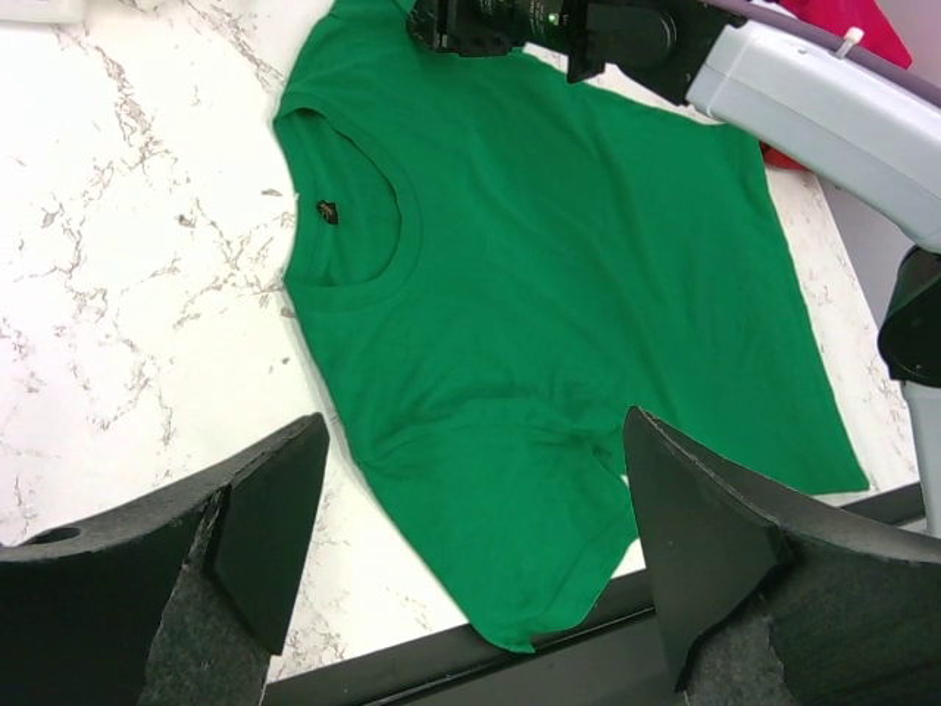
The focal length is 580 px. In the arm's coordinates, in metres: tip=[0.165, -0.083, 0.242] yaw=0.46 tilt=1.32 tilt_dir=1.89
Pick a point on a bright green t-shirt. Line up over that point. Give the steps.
Bright green t-shirt: pixel (534, 256)
Spot straight below the gripper: (292, 525)
Error right in the picture ~ 0.174 m
Error up in the picture ~ 0.231 m
Picture right, in the arm's axes = (cos(yaw), sin(yaw)) = (cos(0.46), sin(0.46)) = (0.896, 0.444)
Picture up, in the arm's axes = (-sin(yaw), cos(yaw)) = (-0.444, 0.896)
Move = error right * picture right + error up * picture up = 0.174 * (0.896, 0.444) + 0.231 * (-0.444, 0.896) = (0.053, 0.284) m
Target = tip + move = (0.165, -0.083) + (0.053, 0.284) = (0.218, 0.201) m
Length of the move = sqrt(0.053**2 + 0.284**2) = 0.289 m
Lined up already (within 0.02 m)? 0.289 >= 0.02, so no
